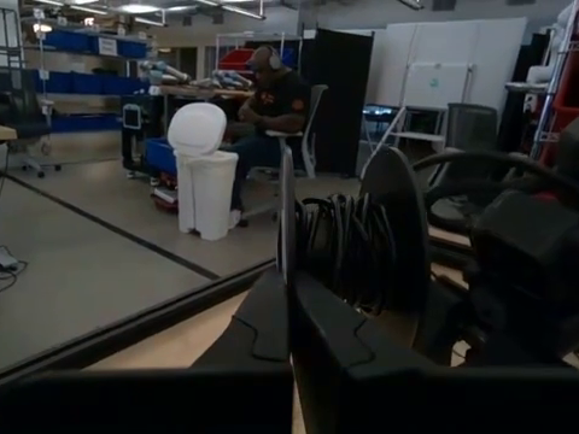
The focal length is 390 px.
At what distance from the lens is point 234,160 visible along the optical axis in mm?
2642

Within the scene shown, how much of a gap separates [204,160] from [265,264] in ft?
7.05

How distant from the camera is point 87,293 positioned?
183.3cm

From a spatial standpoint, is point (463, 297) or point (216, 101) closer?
point (463, 297)

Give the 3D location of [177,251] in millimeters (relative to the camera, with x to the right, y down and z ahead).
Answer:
(-716, 220, 2447)

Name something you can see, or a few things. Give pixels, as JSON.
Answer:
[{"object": "windings", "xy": [340, 242]}, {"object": "disc", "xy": [284, 247]}]

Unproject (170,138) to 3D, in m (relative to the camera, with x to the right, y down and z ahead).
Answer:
(-0.825, -0.547, 2.645)

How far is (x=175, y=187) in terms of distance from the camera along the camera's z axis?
3.33 meters

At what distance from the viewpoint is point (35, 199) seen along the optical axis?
122.00 inches

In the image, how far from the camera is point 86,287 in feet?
6.17

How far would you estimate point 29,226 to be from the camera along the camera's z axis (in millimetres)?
2553

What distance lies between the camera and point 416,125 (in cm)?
474.2

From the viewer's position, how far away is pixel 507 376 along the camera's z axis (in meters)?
0.04

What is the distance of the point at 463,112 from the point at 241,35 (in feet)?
10.52

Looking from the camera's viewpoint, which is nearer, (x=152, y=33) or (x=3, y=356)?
(x=3, y=356)

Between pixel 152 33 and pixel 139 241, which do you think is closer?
pixel 139 241

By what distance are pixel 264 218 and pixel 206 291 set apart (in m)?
2.88

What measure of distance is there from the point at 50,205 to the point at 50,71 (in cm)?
263.7
